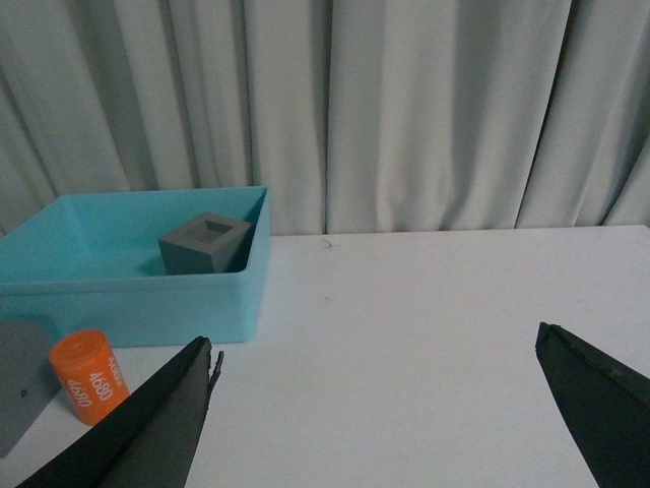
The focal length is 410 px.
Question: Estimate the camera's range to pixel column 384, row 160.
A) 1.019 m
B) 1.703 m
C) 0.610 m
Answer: C

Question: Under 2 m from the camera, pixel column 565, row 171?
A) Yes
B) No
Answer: A

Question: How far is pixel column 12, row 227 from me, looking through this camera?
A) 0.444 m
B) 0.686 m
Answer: B

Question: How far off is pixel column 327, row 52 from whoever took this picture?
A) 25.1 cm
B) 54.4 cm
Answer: B

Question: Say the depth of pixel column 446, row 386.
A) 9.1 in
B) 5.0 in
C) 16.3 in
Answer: C

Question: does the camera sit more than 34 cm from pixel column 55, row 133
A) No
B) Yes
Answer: B

